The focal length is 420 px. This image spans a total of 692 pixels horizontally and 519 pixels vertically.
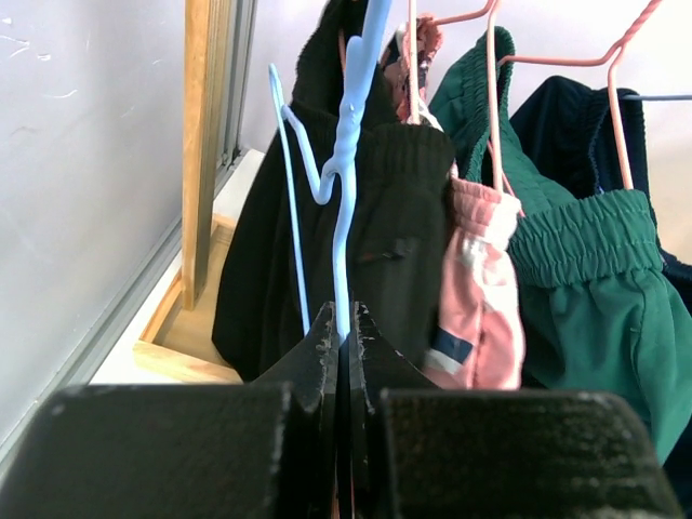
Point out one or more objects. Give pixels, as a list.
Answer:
- bare light-blue hanger [348,141]

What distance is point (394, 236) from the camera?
9.05 inches

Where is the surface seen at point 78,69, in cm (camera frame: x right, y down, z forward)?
(-23.9, -17.0, 36.8)

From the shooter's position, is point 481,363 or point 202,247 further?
point 202,247

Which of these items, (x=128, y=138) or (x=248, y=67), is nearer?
(x=128, y=138)

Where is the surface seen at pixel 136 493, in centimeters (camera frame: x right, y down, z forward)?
(-1.5, 1.6, 3.0)

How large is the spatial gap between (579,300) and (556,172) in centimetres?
25.1

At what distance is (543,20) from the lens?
0.548 meters

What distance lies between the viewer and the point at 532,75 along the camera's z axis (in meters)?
0.600

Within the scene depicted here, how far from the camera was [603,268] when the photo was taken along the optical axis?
0.765 ft

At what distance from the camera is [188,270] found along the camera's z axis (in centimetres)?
52.9

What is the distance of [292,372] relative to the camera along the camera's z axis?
8.6 cm

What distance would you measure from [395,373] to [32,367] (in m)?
0.528

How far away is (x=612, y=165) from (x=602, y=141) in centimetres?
3.5

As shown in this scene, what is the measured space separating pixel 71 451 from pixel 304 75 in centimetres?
35.6

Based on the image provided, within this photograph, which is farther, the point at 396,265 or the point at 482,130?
the point at 482,130

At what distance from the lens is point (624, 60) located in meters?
0.560

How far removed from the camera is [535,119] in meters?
0.468
